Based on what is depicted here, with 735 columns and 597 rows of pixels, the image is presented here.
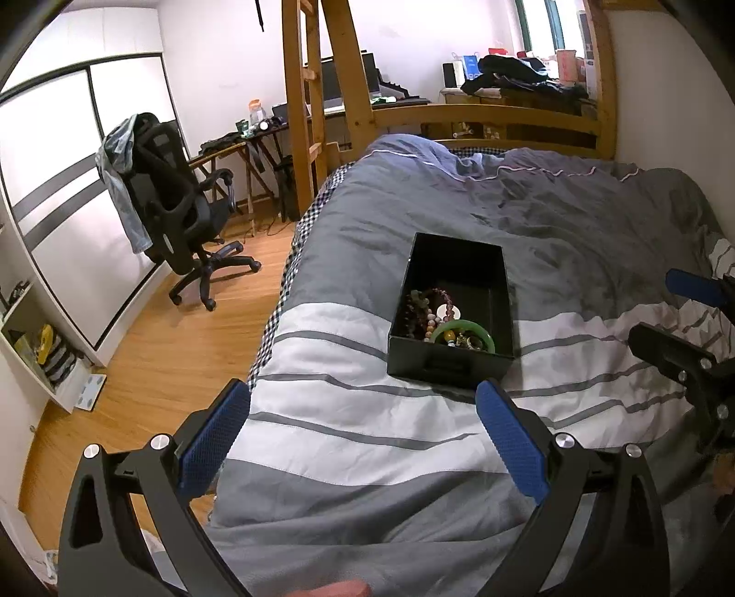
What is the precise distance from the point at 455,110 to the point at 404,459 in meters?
1.058

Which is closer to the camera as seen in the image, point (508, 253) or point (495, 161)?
point (508, 253)

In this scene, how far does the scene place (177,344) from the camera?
1193 millimetres

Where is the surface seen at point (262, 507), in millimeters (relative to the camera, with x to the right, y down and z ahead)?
(-78, 153, 164)

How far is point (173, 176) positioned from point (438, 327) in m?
1.303

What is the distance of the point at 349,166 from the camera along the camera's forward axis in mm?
928

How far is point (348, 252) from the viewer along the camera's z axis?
396 mm

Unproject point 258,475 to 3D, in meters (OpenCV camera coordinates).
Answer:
(-0.083, 0.133, 0.182)

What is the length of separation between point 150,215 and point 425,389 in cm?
136.0

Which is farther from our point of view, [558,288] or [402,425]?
[558,288]

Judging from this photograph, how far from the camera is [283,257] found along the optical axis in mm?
1610

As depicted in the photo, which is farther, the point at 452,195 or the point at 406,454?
the point at 452,195

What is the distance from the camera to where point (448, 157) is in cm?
67.3

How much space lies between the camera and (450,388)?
0.854 feet

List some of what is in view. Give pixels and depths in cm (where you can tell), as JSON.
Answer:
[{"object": "green bangle", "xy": [465, 325]}, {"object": "black office chair", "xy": [179, 202], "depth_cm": 107.2}, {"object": "grey duvet", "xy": [528, 207], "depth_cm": 48.3}, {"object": "wooden rail", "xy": [483, 120], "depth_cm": 81.2}, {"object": "black open box", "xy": [460, 257], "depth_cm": 35.7}]

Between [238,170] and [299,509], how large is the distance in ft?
8.096

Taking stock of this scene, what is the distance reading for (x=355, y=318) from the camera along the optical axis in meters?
0.314

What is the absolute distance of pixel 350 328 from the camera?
0.304 m
